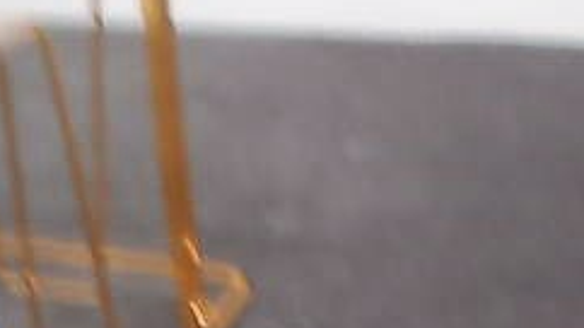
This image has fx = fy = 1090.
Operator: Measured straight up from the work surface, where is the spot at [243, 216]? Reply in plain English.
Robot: Relative to the work surface, the height of the spot at [243, 216] is 0.00 metres.
